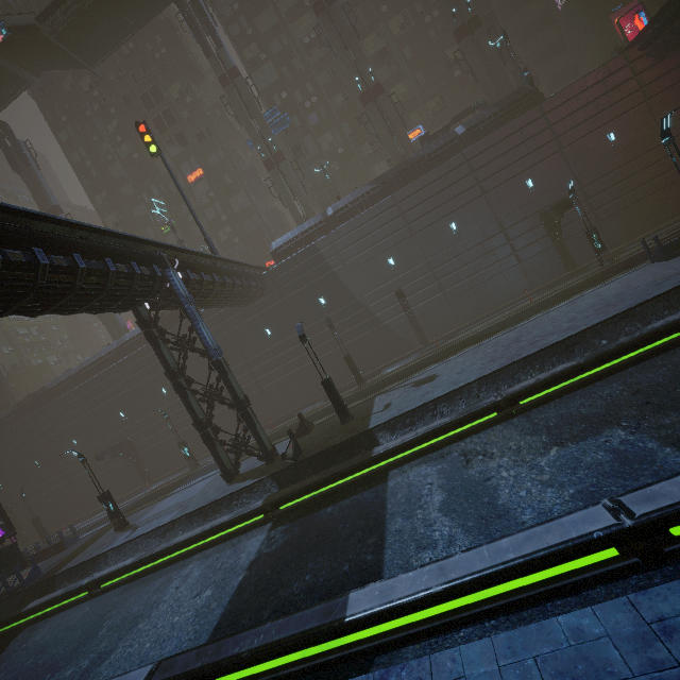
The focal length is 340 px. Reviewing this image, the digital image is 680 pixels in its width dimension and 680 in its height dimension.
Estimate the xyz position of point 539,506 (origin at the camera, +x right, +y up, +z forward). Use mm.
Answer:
(4326, -3611, 7383)

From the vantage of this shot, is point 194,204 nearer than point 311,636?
No

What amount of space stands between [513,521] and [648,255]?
54.0 feet

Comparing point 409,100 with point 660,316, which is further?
point 409,100

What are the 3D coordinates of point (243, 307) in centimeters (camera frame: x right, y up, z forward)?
(-859, 290, 3039)

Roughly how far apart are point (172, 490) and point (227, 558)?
46.2ft

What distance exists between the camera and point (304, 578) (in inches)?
360

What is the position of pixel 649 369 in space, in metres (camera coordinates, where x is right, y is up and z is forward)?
(9.25, -0.87, 10.16)

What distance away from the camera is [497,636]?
4.26 m

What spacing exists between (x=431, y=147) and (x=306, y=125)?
16801 mm

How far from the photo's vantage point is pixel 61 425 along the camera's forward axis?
35094 mm

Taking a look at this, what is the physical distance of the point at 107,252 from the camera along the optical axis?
13.6 meters

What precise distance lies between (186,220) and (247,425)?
34.1m

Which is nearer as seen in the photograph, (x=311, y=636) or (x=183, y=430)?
(x=311, y=636)

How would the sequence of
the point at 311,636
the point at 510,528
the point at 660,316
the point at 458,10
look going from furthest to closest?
the point at 458,10 → the point at 660,316 → the point at 510,528 → the point at 311,636

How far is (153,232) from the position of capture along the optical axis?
43281 millimetres

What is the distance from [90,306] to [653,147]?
36.1 metres

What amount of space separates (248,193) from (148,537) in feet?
119

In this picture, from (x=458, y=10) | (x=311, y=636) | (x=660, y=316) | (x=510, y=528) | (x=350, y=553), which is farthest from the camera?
(x=458, y=10)

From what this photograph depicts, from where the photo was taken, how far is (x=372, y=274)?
28.4 metres

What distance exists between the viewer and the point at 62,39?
2973 cm

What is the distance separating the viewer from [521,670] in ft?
12.5

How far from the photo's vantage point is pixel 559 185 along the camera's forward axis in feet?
83.9
